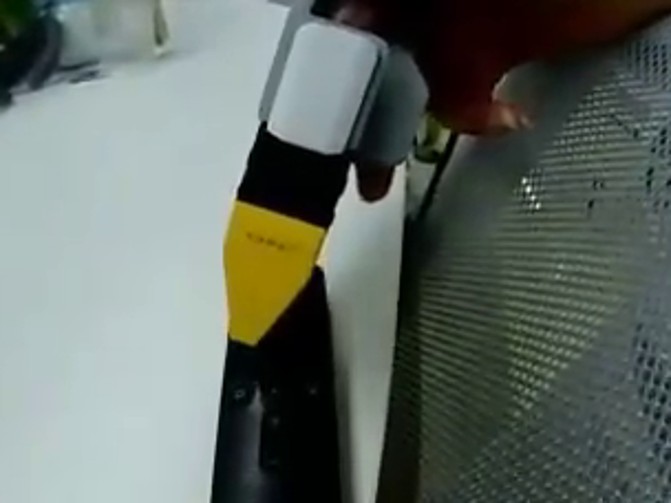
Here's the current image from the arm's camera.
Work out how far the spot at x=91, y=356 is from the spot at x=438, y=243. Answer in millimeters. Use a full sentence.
The 3D distance between the spot at x=91, y=356 and the spot at x=438, y=243 comes to 154mm.

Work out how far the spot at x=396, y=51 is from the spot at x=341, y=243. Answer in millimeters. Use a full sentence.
The 3D distance between the spot at x=396, y=51 and the spot at x=341, y=243 comes to 125mm.

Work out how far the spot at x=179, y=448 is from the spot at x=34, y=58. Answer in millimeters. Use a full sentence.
The 3D distance between the spot at x=179, y=448 and the spot at x=34, y=58 comes to 539mm.

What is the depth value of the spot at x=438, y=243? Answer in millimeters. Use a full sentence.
The camera sees the spot at x=438, y=243 at a depth of 204mm.

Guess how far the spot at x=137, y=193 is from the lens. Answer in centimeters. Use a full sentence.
From the viewpoint of this photo, the spot at x=137, y=193 is 26.1cm away.

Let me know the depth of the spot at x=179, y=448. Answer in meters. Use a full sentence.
The spot at x=179, y=448 appears at a camera distance of 0.136m.

